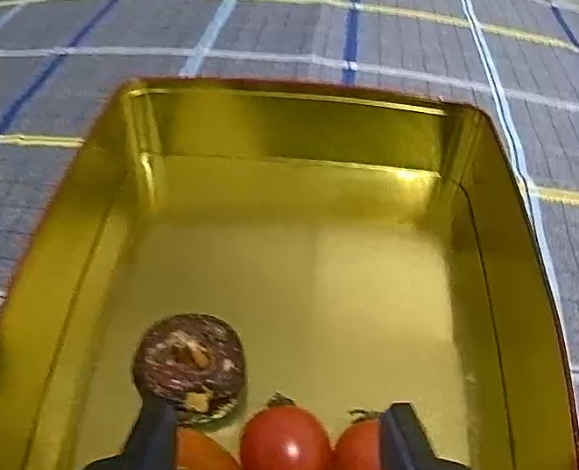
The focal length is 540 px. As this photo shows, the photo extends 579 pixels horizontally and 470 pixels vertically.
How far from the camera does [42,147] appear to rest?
0.28 meters

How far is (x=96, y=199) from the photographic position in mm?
225

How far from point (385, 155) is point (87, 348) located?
16.8 cm

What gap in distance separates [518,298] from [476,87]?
0.677 ft

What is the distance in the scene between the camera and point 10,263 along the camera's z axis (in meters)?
0.23

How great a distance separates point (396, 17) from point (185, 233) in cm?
28.4

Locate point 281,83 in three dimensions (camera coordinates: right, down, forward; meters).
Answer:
(-0.003, -0.070, 0.243)

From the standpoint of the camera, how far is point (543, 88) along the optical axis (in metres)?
0.35

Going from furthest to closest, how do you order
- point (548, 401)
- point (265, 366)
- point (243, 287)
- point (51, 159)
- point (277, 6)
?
point (277, 6) > point (51, 159) > point (243, 287) > point (265, 366) > point (548, 401)

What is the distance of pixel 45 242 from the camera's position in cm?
17.8

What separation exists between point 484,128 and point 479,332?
92 mm

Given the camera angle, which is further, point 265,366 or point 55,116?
point 55,116

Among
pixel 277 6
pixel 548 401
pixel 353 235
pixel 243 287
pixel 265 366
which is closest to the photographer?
pixel 548 401

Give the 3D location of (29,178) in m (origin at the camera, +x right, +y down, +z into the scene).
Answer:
(-0.140, -0.033, 0.266)

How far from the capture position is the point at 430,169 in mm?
269

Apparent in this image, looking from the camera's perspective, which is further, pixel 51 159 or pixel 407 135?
pixel 51 159

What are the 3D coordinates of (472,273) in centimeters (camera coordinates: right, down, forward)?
(8.2, 1.7, 23.2)

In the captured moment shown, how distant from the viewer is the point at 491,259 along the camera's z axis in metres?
0.22

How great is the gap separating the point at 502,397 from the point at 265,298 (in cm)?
10.4

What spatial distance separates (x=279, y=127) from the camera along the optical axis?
0.850 feet

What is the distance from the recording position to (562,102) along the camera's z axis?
345mm

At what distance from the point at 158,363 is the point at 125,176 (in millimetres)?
118
